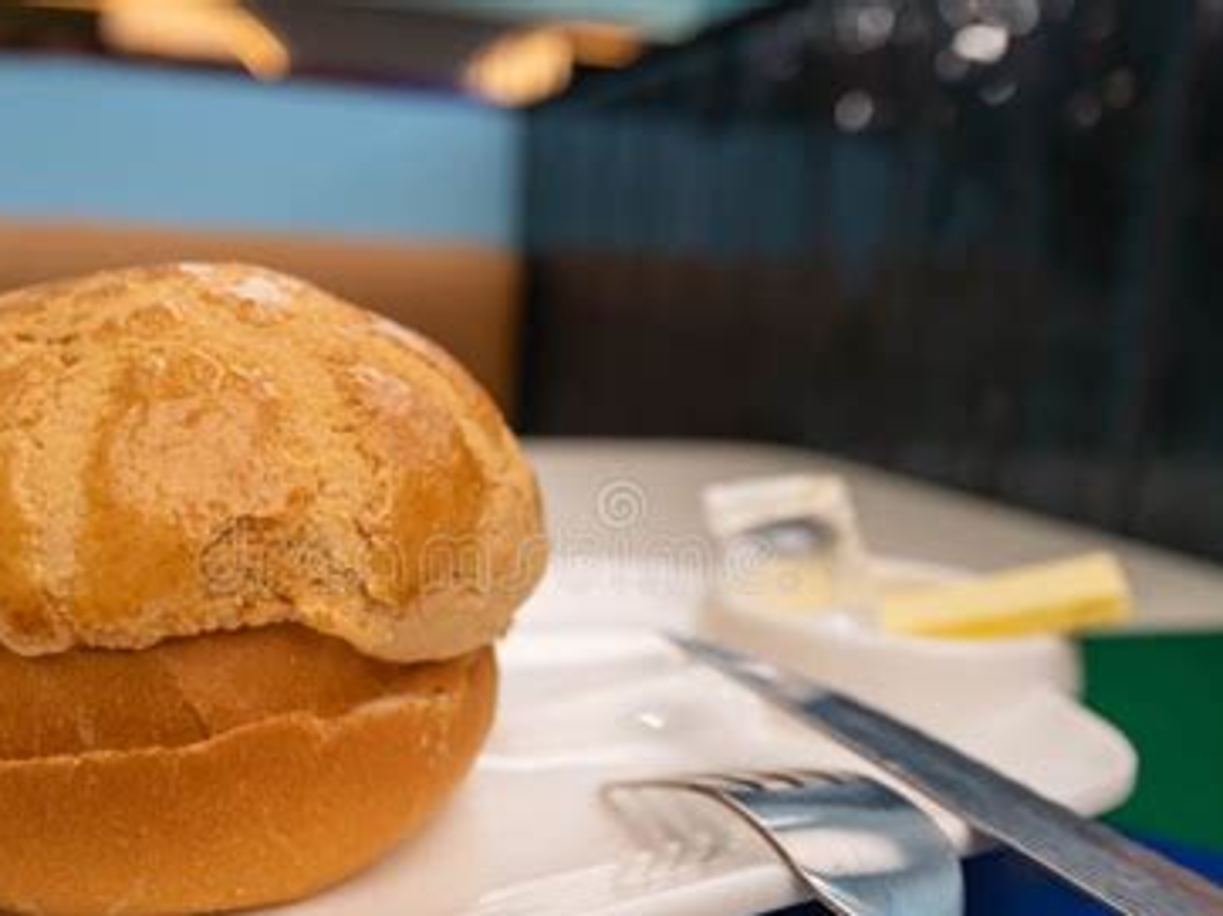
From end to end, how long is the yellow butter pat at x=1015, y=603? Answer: Maybe 4.9 cm.
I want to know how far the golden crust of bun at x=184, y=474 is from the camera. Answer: Somewhere near 28.5 cm.
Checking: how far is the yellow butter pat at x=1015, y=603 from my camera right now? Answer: Roughly 40.4 cm from the viewpoint.
